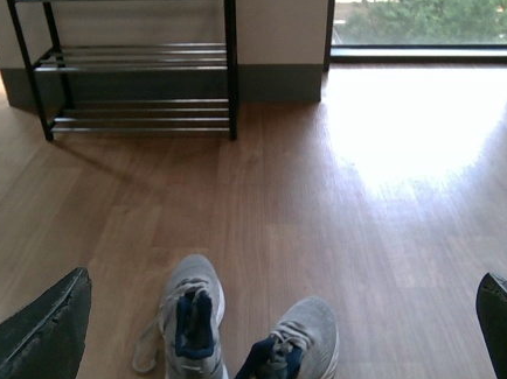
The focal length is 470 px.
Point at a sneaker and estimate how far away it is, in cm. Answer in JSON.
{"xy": [289, 367], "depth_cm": 52.4}
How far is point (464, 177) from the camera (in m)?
1.056
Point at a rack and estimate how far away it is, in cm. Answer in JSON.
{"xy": [76, 64], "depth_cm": 133.1}
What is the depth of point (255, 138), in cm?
123.6
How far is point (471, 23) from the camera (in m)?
1.708
